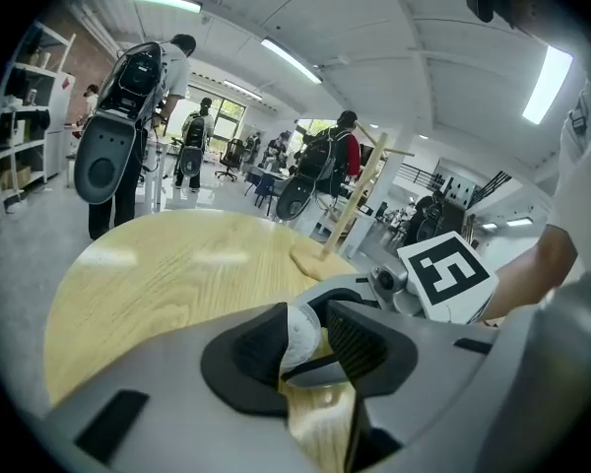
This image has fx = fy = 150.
What's the depth of the point at (x=403, y=178) in this frame?
6.56 m

Is the point at (x=405, y=172) further back in the scene than the point at (x=344, y=101)? Reply YES or NO.
YES

Straight-line distance, the point at (x=403, y=178) to the point at (x=246, y=277)?
9.19 m

Say the depth of the point at (x=403, y=123).
2.08 m

Give me the direct distance from the point at (x=254, y=270) to the point at (x=380, y=119).
3.86 m

Would you say the point at (x=380, y=119) or the point at (x=246, y=277) is farther from the camera?
the point at (x=380, y=119)

Determine whether the point at (x=254, y=270) is positioned at a distance of less than 0.68 m from the camera. Reply YES or NO.
YES

